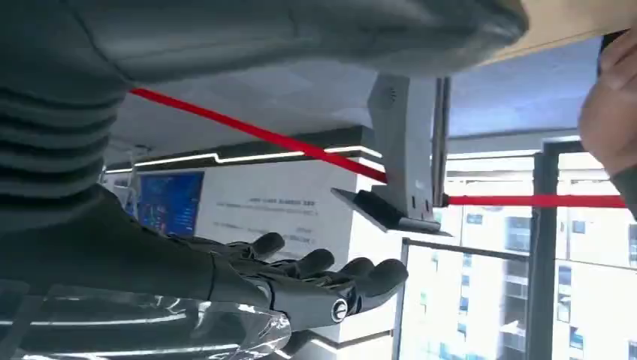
Find the distance between the grey sensor stand at (406, 150) and the camera. (in m) A rough figure will do. Number only.
1.2
Give the 3D distance separating the point at (270, 163) and the point at (294, 162). (in m) A rough figure will do. Number only.
0.4
Find the distance between the point at (333, 234) and the grey sensor stand at (406, 150). (in m) A rough figure will do. Number only.
2.1
in the picture how much farther away the point at (294, 162) is than the point at (460, 114)
(in m) A rough figure will do. Number only.
1.3
between the point at (387, 328) and the point at (467, 115) which is further from camera
point at (387, 328)
Find the depth of the point at (551, 325). (in m) A rough figure will do. Number only.
2.6
